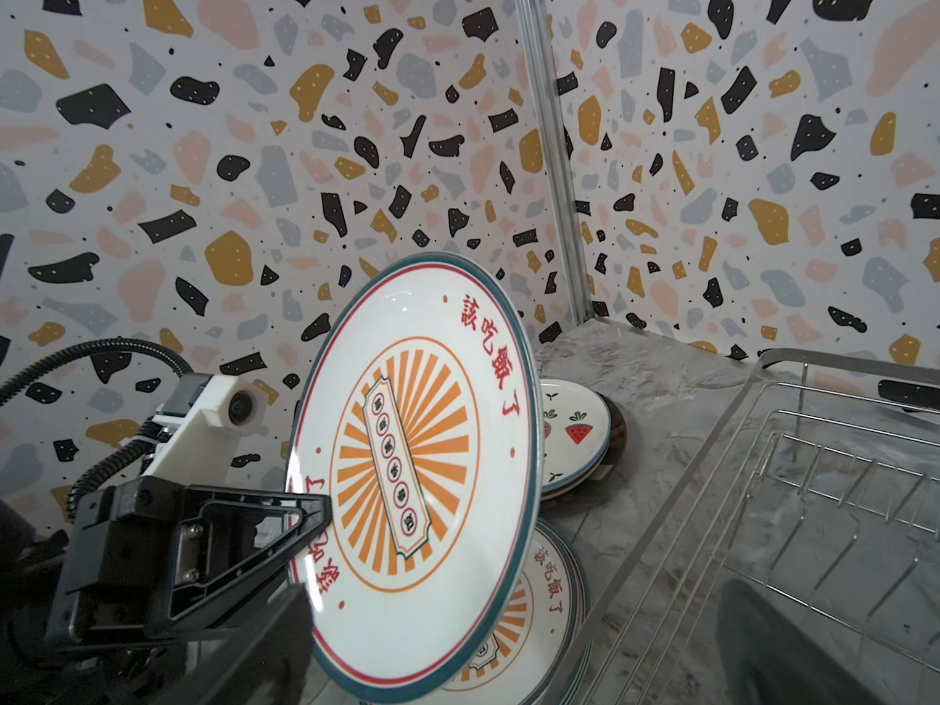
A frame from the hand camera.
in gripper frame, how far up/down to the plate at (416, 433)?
down 2.6 cm
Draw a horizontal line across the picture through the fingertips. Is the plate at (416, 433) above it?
yes
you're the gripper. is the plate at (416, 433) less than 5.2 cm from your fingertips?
no
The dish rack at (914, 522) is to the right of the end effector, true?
yes
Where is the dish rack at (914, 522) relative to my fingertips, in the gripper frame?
right 34.7 cm, down 18.5 cm, forward 19.7 cm
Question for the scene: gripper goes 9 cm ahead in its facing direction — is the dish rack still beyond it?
yes
